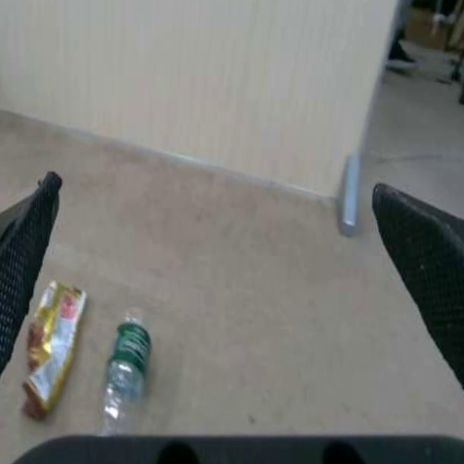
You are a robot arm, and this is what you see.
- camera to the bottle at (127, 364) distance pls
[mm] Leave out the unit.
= 521
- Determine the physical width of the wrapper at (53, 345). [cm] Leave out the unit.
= 7.2
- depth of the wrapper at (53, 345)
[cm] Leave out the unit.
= 57.9
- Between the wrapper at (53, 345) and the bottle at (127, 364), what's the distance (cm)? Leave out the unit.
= 13.9
